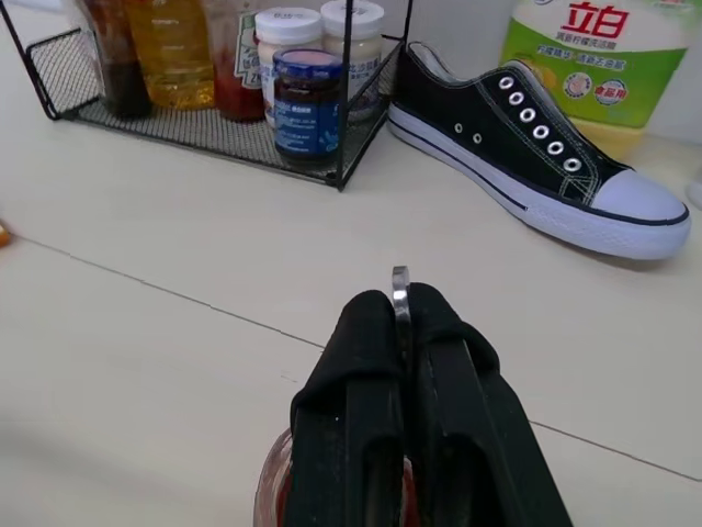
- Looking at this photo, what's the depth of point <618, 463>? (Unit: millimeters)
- 209 millimeters
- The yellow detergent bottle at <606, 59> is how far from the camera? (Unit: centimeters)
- 35.5 centimeters
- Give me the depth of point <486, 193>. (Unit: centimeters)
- 36.8 centimeters
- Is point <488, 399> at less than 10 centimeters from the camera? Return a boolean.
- true
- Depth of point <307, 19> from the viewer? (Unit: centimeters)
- 35.8 centimeters
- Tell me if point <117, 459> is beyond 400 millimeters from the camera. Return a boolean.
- false
